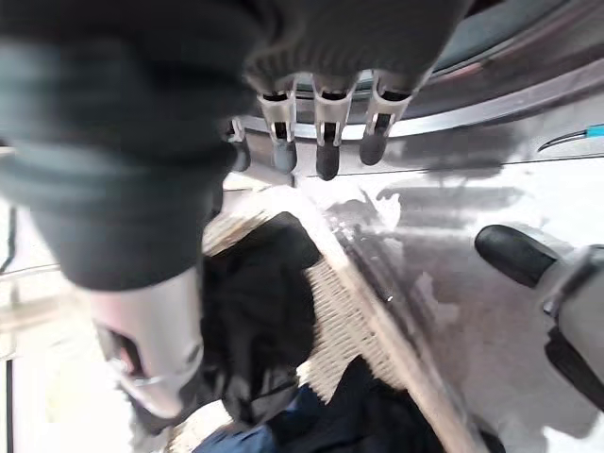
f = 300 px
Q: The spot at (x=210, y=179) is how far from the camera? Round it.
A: Around 6 cm.
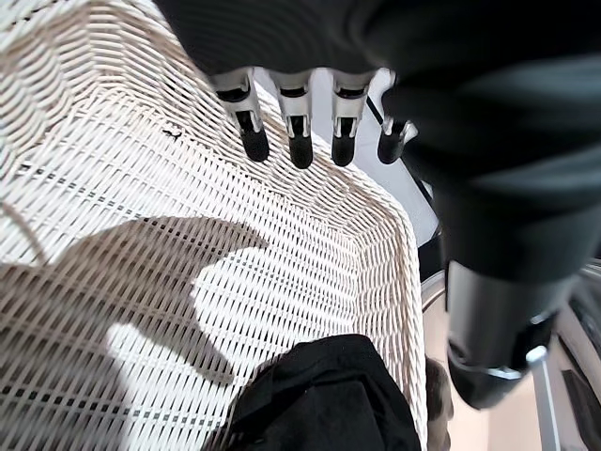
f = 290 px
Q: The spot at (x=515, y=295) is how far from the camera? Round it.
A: Around 7 cm.
